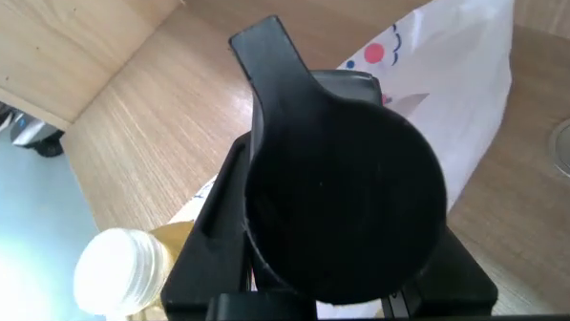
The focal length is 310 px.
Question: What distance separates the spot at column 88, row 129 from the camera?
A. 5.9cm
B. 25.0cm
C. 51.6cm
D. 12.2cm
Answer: C

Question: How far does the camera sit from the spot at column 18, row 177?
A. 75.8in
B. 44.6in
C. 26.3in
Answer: A

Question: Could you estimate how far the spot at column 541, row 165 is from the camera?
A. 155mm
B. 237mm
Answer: B

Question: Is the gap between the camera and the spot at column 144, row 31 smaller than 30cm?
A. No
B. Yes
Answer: A

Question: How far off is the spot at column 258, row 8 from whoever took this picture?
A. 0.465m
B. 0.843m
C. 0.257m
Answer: A

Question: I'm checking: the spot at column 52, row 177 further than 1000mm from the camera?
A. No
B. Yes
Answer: B

